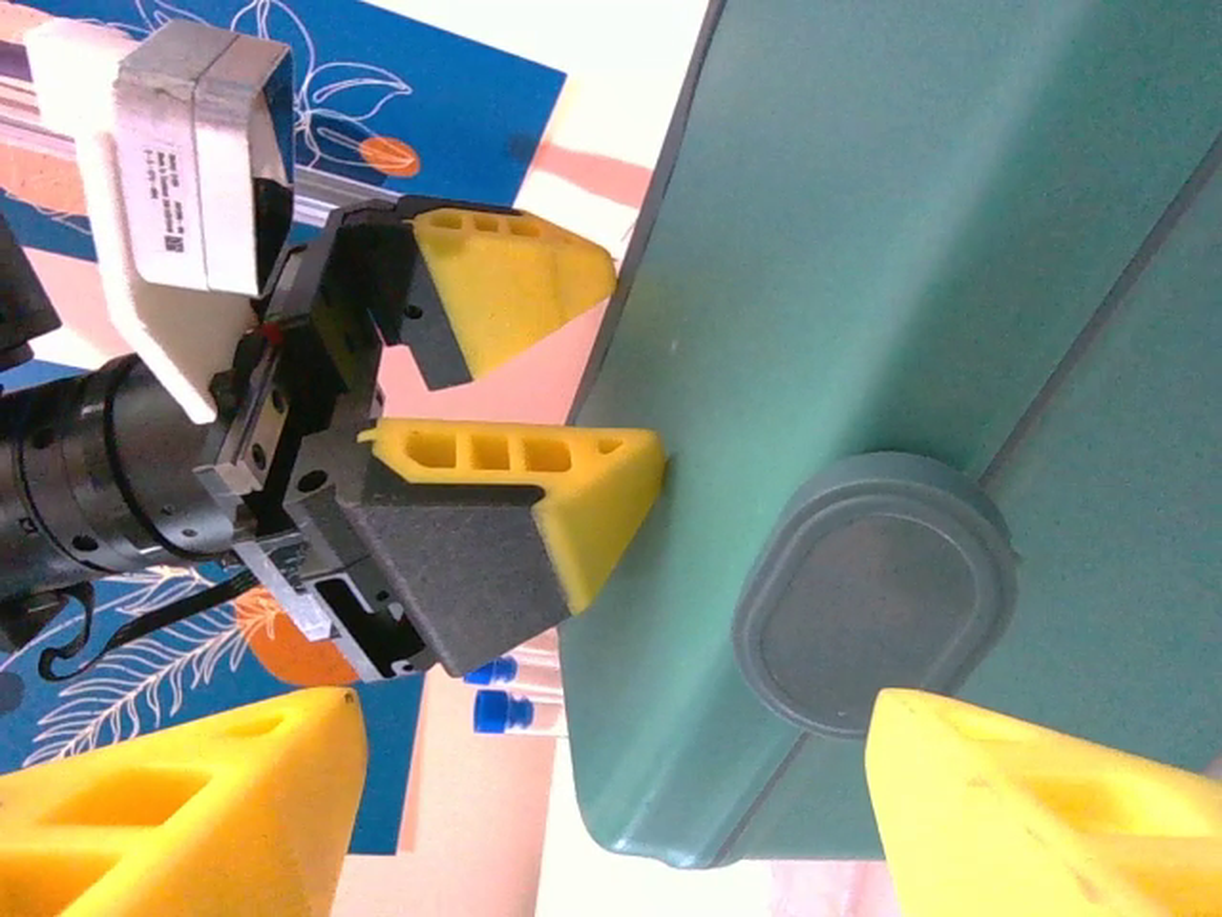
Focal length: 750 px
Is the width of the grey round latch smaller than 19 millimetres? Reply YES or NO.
NO
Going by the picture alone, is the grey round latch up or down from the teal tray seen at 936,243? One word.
down
